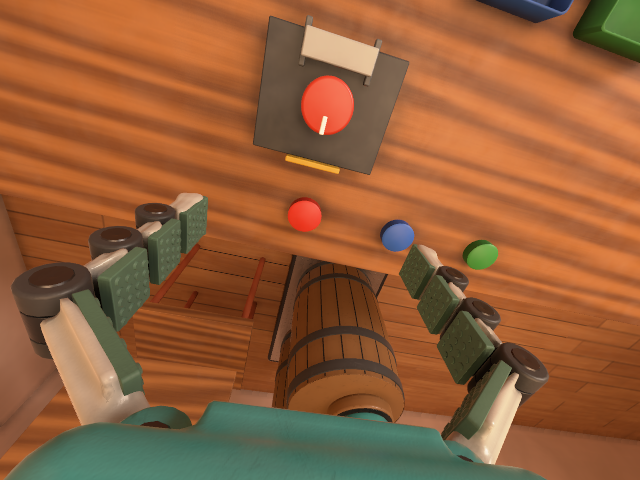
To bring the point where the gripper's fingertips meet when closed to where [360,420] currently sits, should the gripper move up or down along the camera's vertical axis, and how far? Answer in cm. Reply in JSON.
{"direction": "down", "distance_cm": 3.4}

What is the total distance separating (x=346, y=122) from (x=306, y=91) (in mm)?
60

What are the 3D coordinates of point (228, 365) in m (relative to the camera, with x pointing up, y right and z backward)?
(-0.515, -0.375, -1.071)

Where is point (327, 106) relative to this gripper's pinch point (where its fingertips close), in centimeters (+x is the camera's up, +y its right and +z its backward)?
(16.4, 1.4, -17.2)

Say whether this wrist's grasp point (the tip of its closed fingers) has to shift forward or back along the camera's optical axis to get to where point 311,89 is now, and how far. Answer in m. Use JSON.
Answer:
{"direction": "forward", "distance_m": 0.163}

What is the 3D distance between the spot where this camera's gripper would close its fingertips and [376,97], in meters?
0.287

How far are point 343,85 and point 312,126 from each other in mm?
59

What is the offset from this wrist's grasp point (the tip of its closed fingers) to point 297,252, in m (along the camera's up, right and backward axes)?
(-0.026, -0.040, -0.373)

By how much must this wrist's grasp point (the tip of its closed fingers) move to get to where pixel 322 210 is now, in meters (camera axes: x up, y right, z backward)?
(0.053, 0.009, -0.330)

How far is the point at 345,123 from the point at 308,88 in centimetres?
6.0

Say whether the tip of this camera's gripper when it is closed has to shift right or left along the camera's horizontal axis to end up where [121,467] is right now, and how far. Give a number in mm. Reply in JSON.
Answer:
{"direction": "left", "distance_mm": 19}

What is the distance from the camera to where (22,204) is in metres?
1.230

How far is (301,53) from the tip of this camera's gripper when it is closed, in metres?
0.276

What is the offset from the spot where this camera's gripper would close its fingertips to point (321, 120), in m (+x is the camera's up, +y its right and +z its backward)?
(0.150, 0.007, -0.180)

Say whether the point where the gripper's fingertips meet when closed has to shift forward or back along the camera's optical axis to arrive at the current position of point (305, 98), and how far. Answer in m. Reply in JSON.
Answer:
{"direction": "forward", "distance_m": 0.168}

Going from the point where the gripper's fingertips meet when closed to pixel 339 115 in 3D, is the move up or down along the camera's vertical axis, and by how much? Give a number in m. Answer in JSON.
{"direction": "up", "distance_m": 0.155}

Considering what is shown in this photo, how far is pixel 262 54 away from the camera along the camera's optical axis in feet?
1.197

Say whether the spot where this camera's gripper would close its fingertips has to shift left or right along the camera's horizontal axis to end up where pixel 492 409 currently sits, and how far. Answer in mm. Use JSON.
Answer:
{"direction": "right", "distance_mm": 50}

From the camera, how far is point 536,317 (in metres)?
1.659

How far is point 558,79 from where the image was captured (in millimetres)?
387
